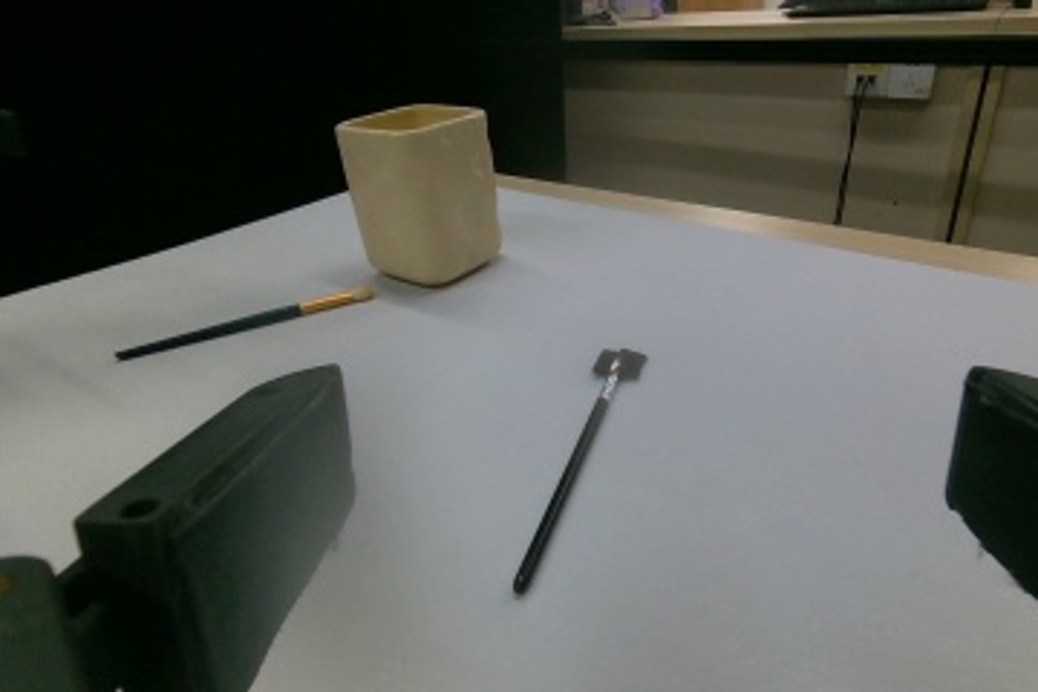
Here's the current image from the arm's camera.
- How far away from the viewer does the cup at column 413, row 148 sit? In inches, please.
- 15.5in.
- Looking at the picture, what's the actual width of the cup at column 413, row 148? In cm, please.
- 9.8cm.
